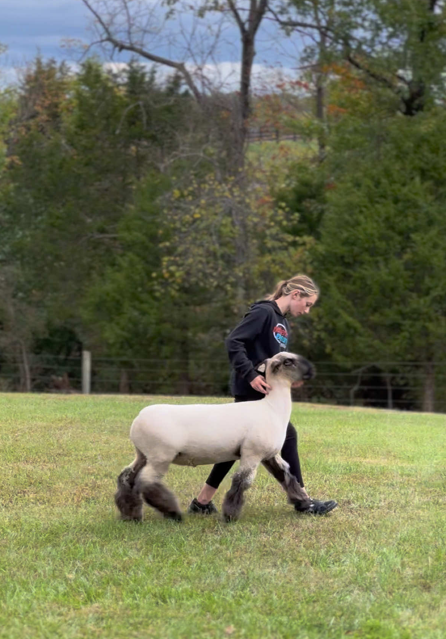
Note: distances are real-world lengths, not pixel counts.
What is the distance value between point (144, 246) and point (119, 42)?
7814mm

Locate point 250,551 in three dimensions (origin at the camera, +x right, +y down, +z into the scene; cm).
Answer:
(18, 152, 591)

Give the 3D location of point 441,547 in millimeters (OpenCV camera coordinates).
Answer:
(1466, 1532, 6082)

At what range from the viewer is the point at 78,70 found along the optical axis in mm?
41315

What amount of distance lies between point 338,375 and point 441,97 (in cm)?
965

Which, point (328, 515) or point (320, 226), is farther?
point (320, 226)

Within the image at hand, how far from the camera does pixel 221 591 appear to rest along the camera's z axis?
5015 millimetres

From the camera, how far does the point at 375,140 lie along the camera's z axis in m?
29.1

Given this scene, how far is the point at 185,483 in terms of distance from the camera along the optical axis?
8664mm

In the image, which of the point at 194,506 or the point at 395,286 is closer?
the point at 194,506

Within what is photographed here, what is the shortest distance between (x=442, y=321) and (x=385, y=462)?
55.3 feet

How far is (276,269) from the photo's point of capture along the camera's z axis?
29.3m

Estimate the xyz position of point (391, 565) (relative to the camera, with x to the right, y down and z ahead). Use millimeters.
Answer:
(1037, 1517, 5590)

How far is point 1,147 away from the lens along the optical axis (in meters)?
35.7

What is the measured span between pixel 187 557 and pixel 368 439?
662 cm

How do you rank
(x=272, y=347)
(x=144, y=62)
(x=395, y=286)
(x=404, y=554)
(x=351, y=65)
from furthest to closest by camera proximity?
(x=144, y=62) → (x=351, y=65) → (x=395, y=286) → (x=272, y=347) → (x=404, y=554)

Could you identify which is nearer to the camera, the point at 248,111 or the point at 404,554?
the point at 404,554

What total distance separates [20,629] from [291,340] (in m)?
26.5

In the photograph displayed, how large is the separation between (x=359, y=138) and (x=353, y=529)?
77.6 ft

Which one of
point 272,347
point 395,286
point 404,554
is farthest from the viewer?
point 395,286

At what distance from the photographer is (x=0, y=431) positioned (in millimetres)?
10750

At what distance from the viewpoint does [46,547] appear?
6050 mm

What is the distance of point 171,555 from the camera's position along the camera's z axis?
5.78 metres
